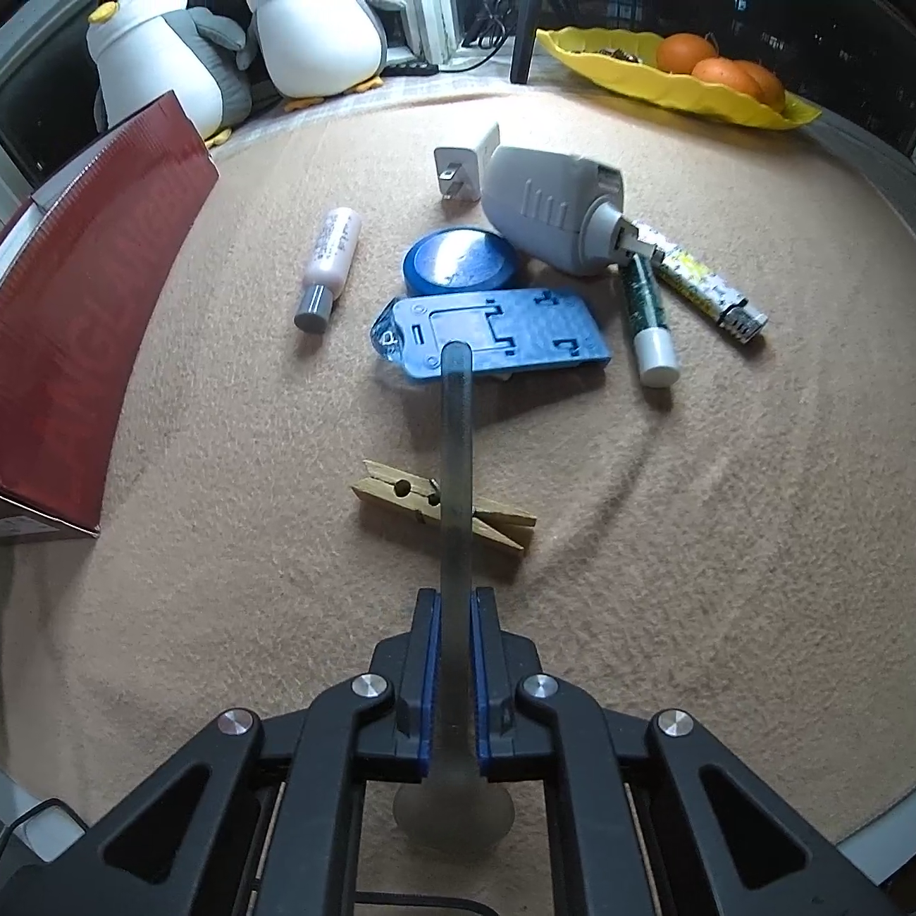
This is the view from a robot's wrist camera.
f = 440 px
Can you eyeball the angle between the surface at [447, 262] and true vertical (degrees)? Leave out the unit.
88
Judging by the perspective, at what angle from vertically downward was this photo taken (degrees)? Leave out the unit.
24
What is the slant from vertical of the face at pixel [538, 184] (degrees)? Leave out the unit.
35
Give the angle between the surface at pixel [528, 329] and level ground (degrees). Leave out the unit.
10
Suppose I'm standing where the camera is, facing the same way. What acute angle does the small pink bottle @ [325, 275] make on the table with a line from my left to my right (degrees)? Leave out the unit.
86
